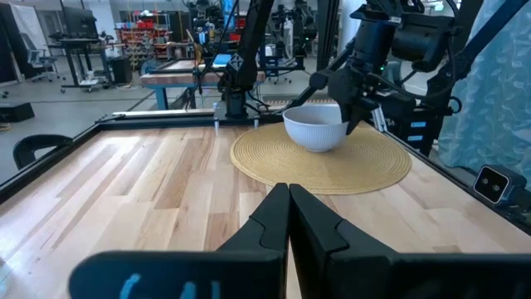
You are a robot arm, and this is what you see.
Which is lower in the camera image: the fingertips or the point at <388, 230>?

The point at <388, 230> is lower in the camera image.

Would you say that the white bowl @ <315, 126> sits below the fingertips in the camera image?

No.

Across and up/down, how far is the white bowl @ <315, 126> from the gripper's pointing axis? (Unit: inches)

You'd move 3.2 inches to the right and 3.0 inches down.

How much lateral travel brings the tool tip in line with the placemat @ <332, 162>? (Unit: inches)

Probably 4.6 inches to the right.

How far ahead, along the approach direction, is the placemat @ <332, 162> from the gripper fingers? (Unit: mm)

Estimated 399 millimeters.

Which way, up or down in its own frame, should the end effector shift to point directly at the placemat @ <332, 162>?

For pointing at the placemat @ <332, 162>, the required vertical shift in the gripper frame is down.

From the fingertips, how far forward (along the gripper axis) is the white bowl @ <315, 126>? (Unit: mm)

Approx. 405 millimeters.

